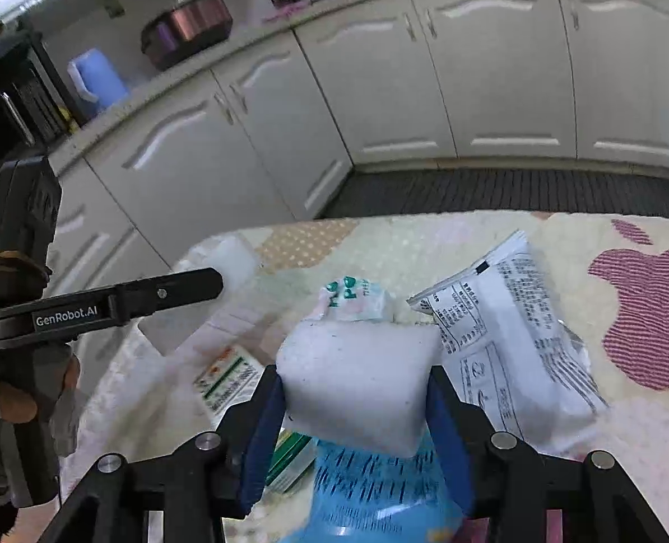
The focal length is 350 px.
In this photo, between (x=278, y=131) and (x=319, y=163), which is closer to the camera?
(x=278, y=131)

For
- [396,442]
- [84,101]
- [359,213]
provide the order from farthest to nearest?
[359,213]
[84,101]
[396,442]

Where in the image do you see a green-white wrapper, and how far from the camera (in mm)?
(354, 295), 203 mm

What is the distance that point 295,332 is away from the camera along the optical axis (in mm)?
128

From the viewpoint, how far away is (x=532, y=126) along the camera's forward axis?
96.7cm

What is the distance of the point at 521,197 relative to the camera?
3.304ft

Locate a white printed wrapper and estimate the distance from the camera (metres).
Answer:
[507, 349], 0.143 metres

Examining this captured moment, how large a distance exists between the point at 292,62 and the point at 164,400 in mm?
1190

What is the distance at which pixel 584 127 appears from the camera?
2.807ft

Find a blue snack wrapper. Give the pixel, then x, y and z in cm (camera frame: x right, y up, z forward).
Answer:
(374,523), at (1.5, -9.9, 10.9)

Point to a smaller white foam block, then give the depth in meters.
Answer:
(358, 388), 0.101 meters

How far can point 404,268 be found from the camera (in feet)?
0.851

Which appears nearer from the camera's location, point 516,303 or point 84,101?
point 516,303

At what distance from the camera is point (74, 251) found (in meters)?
0.578

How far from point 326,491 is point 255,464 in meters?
0.067

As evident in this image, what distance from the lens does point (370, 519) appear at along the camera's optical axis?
11.1cm

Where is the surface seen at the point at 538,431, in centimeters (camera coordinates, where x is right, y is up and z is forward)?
(9.0, -7.0, 12.2)

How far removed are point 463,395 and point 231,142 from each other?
946mm

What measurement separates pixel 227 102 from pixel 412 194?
0.719 metres

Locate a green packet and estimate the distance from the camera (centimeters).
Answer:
(232,377), 21.2 centimeters

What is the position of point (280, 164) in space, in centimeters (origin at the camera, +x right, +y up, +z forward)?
(-17.7, 35.4, 109.5)

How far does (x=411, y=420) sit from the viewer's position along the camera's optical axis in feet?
0.317
